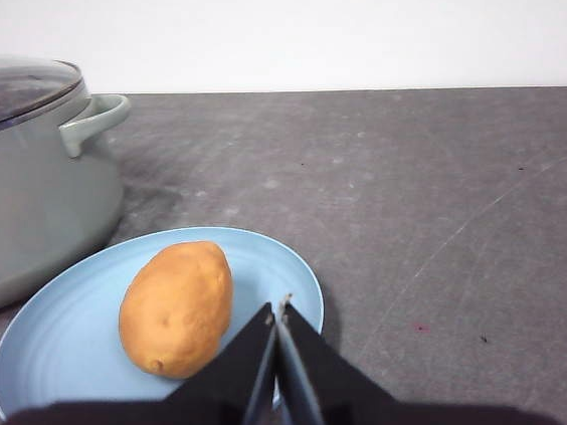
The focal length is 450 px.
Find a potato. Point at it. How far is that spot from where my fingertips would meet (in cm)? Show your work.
Where the fingertips would meet: pixel (277, 313), depth ≈ 13.4 cm
Potato: pixel (176, 306), depth ≈ 24.7 cm
Ahead = object depth − fingertip depth = 24.7 − 13.4 = 11.3 cm
Right of the fingertips ≈ -5.5 cm
Down from the fingertips ≈ 1.8 cm
Distance = √(ahead² + right² + down²) = √(11.3² + (-5.5)² + 1.8²) = 12.7 cm
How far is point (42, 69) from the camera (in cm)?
41.4
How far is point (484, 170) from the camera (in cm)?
46.3
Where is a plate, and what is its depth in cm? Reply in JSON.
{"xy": [68, 328], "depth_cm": 30.8}
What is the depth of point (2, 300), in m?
0.320
